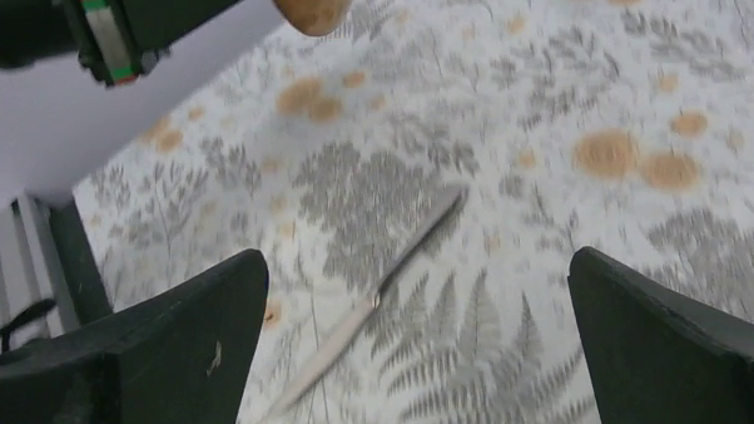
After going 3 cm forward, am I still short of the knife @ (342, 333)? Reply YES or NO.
YES
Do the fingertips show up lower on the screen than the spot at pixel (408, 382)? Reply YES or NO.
NO
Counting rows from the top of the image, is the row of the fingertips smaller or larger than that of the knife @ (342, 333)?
smaller
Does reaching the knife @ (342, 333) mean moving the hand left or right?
left
